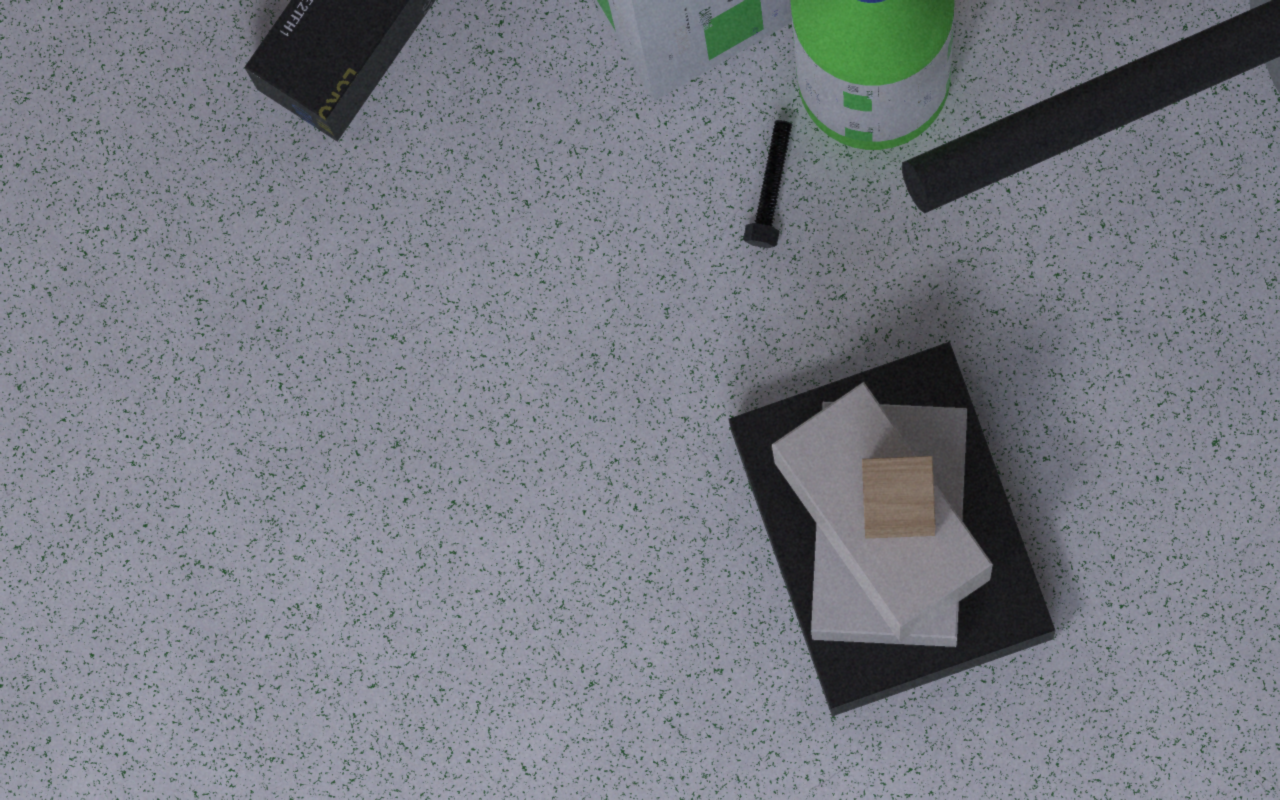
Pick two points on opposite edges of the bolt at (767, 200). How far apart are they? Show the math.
Actual span ≈ 5.5 cm
Endpoints: (759, 246), (782, 120)
Span in the image = √((782 - 759)² + (246 - 120)²) = 128 px
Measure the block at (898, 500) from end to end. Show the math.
Actual span ≈ 3.0 cm
Endpoints: (897, 457), (900, 536)
Span in the image = √((900 - 897)² + (536 - 457)²) = 79 px
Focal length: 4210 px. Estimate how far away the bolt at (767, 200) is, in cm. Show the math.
Distance from the camera = focal length × actual span / span in the image = 4210 × 5.5 / 128 = 180.9 cm
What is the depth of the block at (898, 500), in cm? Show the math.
Distance from the camera = focal length × actual span / span in the image = 4210 × 3.0 / 79 = 159.9 cm
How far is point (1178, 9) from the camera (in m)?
1.762
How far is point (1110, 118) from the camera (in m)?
1.625
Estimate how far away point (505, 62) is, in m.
1.775
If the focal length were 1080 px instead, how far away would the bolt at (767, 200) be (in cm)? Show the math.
Distance from the camera = focal length × actual span / span in the image = 1080 × 5.5 / 128 = 46.4 cm
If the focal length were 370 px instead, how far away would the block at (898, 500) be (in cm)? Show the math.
Distance from the camera = focal length × actual span / span in the image = 370 × 3.0 / 79 = 14.1 cm
